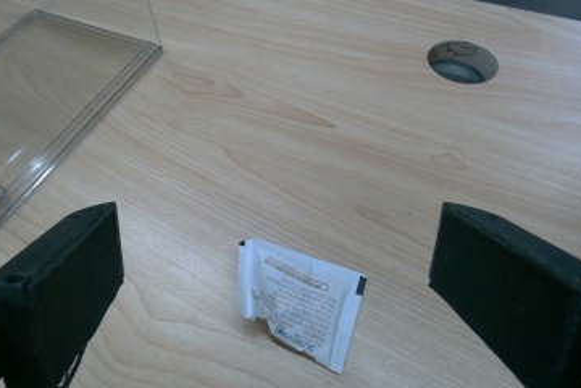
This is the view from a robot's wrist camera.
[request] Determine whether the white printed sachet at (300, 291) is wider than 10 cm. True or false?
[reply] false
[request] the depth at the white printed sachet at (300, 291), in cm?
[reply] 17.5 cm
